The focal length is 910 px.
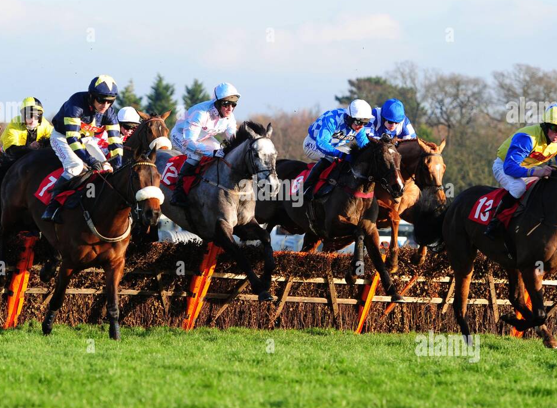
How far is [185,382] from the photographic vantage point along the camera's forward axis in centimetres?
663

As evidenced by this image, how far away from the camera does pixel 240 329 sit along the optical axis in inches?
440

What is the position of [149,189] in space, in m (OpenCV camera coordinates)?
(-1.28, -0.15, 8.97)

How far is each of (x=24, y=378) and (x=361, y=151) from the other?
20.1 ft

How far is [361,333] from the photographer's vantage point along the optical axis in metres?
11.7

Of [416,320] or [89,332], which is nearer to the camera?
[89,332]

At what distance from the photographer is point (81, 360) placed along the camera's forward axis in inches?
296

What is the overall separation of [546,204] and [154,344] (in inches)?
181

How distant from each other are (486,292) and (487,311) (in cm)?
27

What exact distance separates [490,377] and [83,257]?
14.3ft

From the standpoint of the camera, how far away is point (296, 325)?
38.5 feet

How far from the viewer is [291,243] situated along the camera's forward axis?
2682 centimetres

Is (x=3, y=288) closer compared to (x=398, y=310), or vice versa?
(x=3, y=288)

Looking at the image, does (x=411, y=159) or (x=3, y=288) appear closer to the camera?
(x=3, y=288)

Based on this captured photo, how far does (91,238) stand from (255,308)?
9.30 ft

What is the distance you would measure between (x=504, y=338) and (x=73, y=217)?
5698 millimetres

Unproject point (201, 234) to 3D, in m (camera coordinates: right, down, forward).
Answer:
(-0.96, 0.38, 11.29)

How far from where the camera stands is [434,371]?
770 cm

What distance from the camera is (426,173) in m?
12.2

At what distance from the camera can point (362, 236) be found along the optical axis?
11.6 metres

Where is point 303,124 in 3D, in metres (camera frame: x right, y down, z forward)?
(1.73, -5.47, 62.65)
